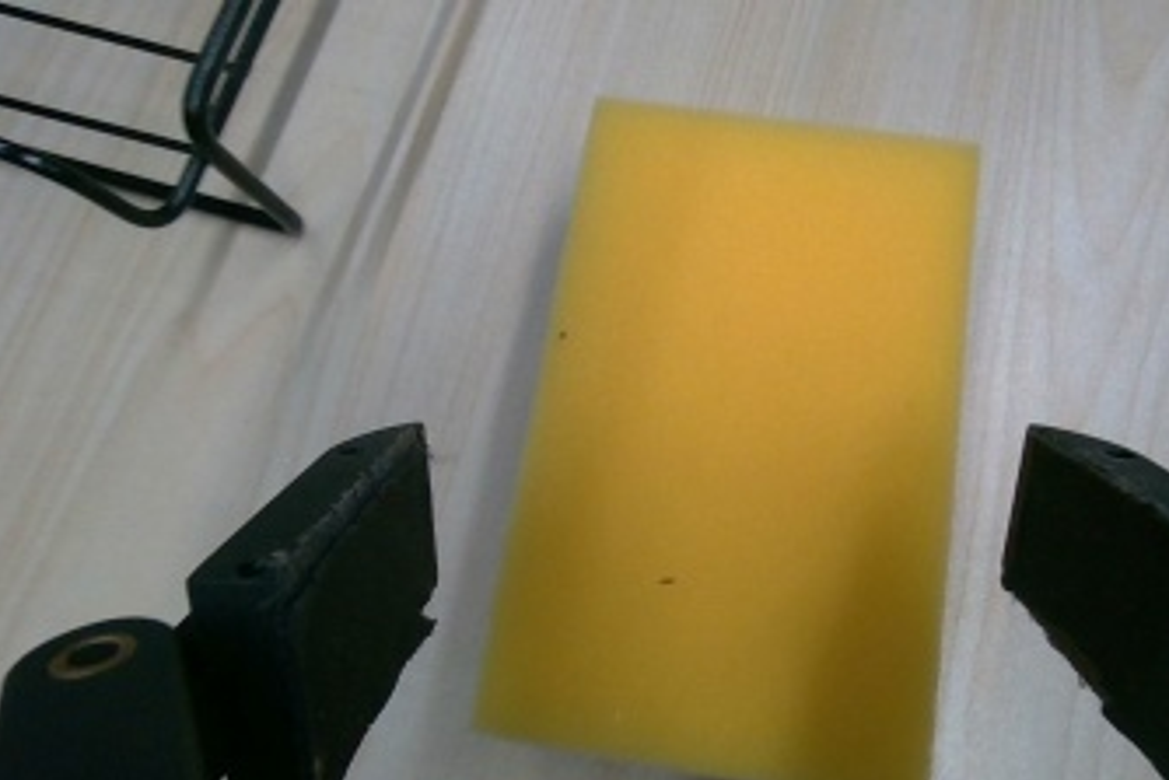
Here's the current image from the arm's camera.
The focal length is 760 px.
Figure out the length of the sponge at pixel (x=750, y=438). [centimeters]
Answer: 10.7 centimeters
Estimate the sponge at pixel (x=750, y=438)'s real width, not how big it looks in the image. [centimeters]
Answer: 6.6 centimeters
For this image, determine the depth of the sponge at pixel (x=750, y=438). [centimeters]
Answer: 12.0 centimeters
